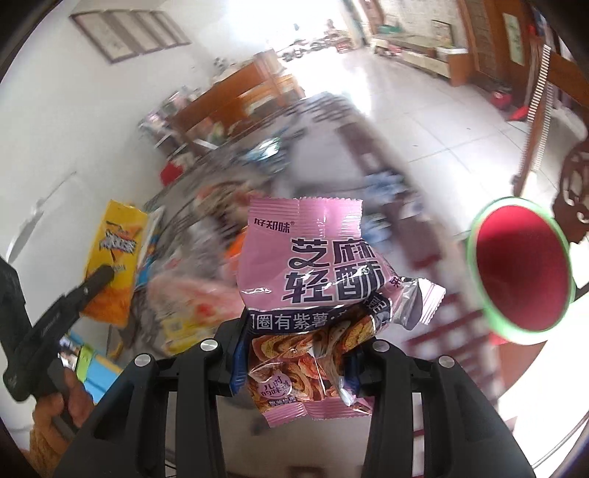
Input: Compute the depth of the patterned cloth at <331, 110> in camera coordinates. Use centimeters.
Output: 48.5 cm
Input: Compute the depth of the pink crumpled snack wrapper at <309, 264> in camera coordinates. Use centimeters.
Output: 8.6 cm
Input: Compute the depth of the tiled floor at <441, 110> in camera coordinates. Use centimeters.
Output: 131.3 cm
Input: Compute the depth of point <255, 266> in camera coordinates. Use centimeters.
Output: 8.5 cm
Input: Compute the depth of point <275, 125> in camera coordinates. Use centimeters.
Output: 57.4 cm
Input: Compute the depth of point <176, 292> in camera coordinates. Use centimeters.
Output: 25.1 cm
